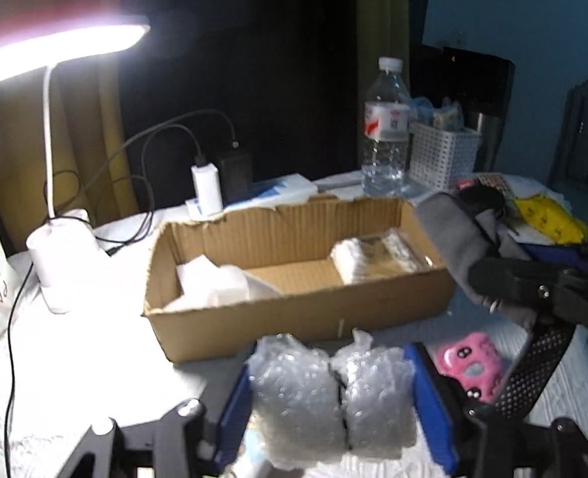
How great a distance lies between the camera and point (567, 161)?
1387 mm

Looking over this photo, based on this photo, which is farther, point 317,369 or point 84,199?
point 84,199

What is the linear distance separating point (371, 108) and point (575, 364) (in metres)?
0.406

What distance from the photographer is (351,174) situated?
1.822ft

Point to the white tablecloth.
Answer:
(56, 400)

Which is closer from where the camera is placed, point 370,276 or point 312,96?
point 370,276

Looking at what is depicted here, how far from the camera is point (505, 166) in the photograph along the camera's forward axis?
1757mm

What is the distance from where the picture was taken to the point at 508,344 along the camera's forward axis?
226mm

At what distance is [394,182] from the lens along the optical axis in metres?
0.452

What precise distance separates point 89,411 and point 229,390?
20.1cm

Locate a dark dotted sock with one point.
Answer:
(464, 244)

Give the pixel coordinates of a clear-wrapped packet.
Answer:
(378, 259)

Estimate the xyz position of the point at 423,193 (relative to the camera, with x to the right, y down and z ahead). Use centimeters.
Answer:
(22.3, -8.4, 50.2)

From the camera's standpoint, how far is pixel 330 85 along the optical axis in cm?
94.0

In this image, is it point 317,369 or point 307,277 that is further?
point 307,277

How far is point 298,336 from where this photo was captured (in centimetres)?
23.6

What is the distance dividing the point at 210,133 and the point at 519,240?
0.713 meters

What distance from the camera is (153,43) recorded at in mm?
569

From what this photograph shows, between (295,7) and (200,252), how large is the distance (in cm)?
83.2

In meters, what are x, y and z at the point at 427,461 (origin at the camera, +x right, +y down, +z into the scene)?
(0.086, 0.147, 0.152)
